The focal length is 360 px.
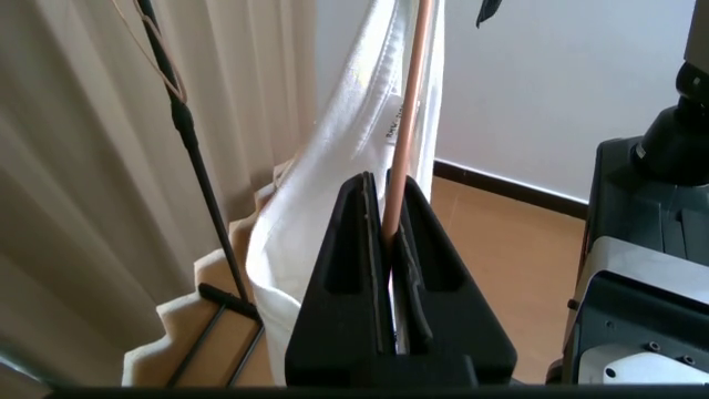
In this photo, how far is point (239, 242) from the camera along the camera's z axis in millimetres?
1441
